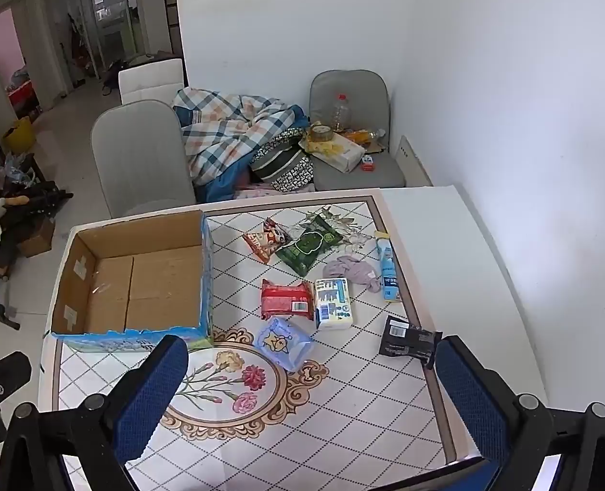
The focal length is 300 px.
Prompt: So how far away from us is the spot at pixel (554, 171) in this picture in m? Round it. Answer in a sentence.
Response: From where the picture was taken, the spot at pixel (554, 171) is about 0.46 meters away.

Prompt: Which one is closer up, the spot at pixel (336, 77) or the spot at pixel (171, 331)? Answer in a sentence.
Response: The spot at pixel (336, 77) and the spot at pixel (171, 331) differ in depth, and the closer of them is the spot at pixel (171, 331).

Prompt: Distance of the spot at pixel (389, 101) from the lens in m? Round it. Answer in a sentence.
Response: From the lens, the spot at pixel (389, 101) is about 1.29 meters away.

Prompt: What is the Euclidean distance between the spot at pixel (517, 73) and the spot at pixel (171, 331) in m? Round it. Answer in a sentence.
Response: The vector from the spot at pixel (517, 73) to the spot at pixel (171, 331) has a length of 0.93 meters.

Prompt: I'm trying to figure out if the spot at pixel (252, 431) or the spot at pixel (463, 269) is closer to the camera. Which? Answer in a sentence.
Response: Of the spot at pixel (252, 431) and the spot at pixel (463, 269), the shallower in depth is the spot at pixel (252, 431).

